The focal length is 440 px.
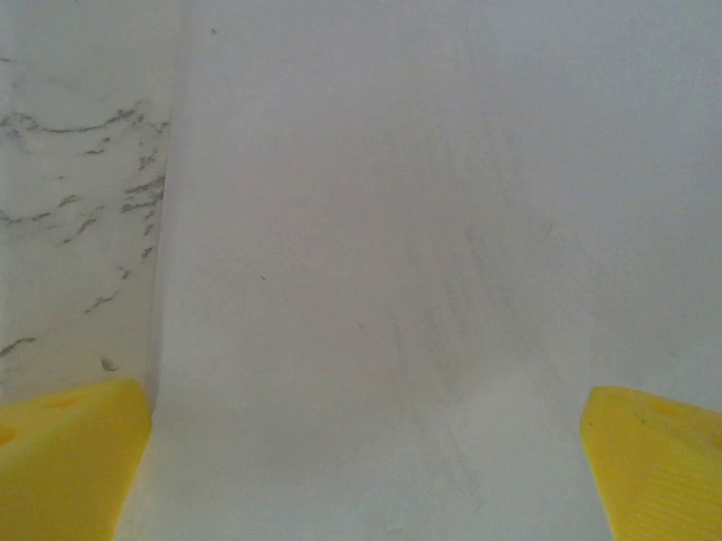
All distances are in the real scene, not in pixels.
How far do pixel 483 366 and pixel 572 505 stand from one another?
0.190 feet

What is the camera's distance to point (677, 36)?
0.134 meters

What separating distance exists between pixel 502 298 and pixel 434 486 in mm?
53

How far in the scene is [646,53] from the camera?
13.0 centimetres

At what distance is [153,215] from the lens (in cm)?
9.0

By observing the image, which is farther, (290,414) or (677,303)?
(677,303)

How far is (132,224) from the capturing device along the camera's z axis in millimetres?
88

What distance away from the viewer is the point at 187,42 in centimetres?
8.9

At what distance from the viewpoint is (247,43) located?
0.093 meters

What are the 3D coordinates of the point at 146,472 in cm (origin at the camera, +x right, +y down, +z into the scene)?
(-4.5, 4.3, 9.3)

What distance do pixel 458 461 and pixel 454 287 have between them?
0.156 ft

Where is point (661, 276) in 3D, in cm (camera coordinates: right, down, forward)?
(9.6, 0.3, 13.9)

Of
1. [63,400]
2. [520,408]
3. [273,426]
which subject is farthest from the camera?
[520,408]

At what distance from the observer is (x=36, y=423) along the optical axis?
0.072 metres

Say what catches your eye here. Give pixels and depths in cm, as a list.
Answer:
- white file sheet (395, 227): 10.8 cm

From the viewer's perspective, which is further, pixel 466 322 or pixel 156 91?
pixel 466 322

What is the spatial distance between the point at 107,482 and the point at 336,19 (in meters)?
0.107

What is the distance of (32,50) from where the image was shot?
0.081 meters
